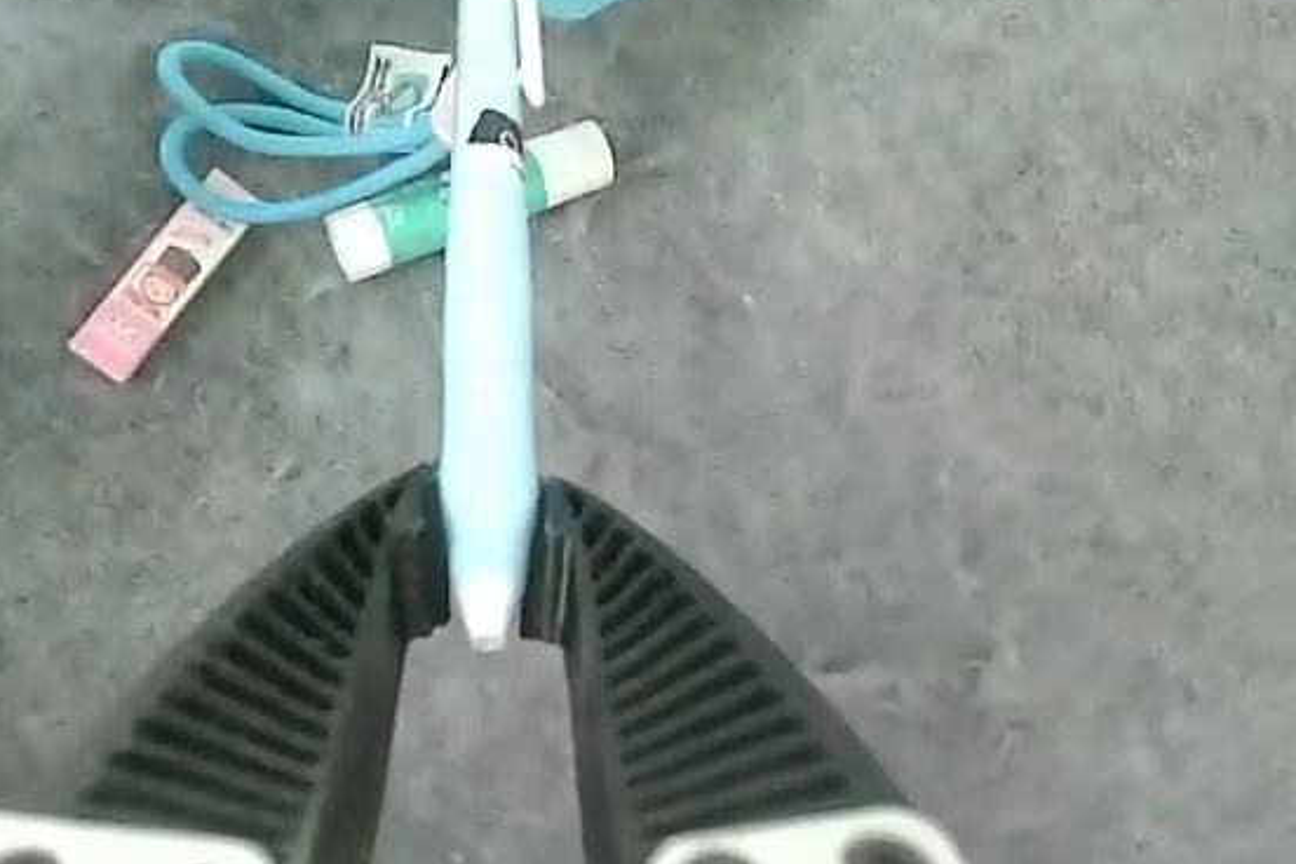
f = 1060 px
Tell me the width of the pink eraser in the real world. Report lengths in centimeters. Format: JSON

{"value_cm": 1.6}

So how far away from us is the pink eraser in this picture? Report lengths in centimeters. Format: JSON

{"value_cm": 27.1}

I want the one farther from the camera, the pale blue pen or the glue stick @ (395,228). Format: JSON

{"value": "glue stick"}

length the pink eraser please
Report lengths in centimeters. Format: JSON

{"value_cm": 4.8}

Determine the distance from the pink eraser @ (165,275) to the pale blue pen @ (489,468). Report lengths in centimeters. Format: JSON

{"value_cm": 17.0}

